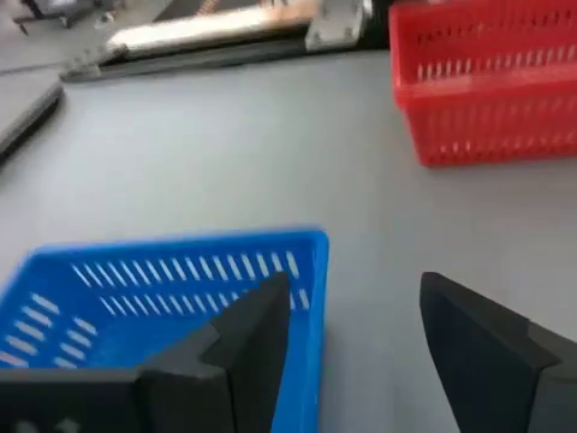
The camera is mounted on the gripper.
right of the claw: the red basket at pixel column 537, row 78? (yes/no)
Yes

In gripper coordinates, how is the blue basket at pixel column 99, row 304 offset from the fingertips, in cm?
The hand-frame displacement from the fingertips to the blue basket at pixel column 99, row 304 is 12.9 centimeters to the left, 5.7 centimeters down and 8.1 centimeters forward.

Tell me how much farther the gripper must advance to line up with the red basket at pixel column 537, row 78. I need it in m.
The fingertips would come level with the red basket at pixel column 537, row 78 after a forward move of 0.105 meters.

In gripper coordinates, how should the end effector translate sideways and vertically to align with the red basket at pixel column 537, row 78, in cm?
In the tool frame, pointing the fingers straight at the red basket at pixel column 537, row 78 calls for a shift of 9.6 centimeters to the right and 5.6 centimeters up.

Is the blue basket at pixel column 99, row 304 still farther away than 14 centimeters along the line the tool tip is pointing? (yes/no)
No

